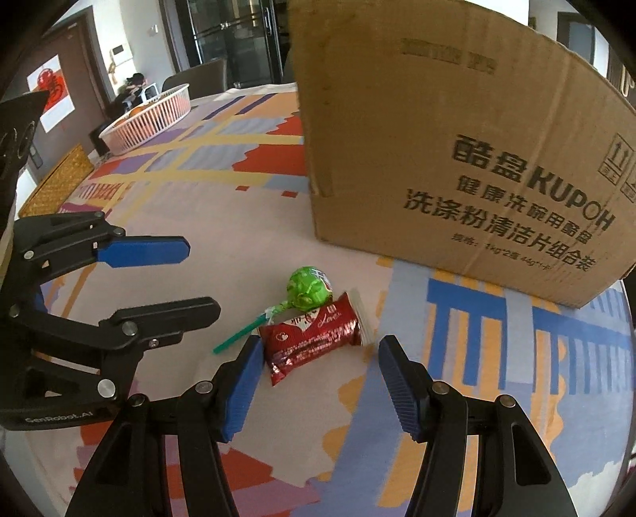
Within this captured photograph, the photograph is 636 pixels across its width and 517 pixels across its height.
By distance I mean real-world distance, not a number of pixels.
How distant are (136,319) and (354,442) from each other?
113mm

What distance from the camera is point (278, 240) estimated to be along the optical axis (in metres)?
0.172

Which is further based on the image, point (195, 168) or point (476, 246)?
point (195, 168)

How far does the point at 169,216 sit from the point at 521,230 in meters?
0.278

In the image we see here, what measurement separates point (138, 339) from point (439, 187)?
5.50 inches

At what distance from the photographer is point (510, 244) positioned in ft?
0.340

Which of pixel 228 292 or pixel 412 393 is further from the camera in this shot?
pixel 228 292

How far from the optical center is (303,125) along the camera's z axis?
9.4 centimetres

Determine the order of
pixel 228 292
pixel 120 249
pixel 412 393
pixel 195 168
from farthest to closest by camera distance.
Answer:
1. pixel 195 168
2. pixel 228 292
3. pixel 120 249
4. pixel 412 393

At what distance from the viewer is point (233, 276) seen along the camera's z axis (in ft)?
0.519

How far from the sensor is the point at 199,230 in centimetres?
18.6

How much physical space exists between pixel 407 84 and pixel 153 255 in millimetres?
152

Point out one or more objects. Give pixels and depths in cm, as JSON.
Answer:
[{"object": "red foil-wrapped snack packet", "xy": [314, 338], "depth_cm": 11.3}, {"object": "green stick", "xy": [308, 288], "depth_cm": 12.4}, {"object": "white slatted plastic basket", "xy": [153, 117], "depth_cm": 33.9}, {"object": "table", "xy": [179, 191], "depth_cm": 22.7}, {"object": "large brown cardboard box", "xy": [457, 159], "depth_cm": 8.1}]

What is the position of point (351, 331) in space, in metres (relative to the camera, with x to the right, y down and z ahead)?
(0.015, 0.029, 0.118)

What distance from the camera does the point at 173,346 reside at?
0.132 metres

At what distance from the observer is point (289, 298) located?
0.129m

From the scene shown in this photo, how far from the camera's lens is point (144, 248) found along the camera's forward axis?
11.2cm

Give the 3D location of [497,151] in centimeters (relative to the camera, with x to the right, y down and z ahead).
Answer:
(6.9, -4.8, 6.9)
